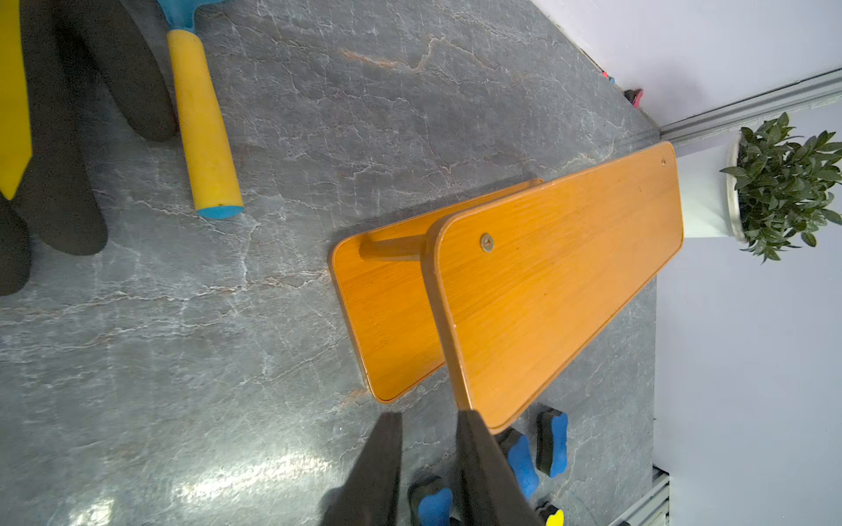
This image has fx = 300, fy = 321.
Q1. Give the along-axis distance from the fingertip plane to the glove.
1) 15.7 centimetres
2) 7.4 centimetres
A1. 2

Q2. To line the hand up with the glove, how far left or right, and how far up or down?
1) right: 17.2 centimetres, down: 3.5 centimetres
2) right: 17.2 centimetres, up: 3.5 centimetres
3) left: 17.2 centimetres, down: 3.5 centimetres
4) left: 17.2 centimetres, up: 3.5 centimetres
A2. 4

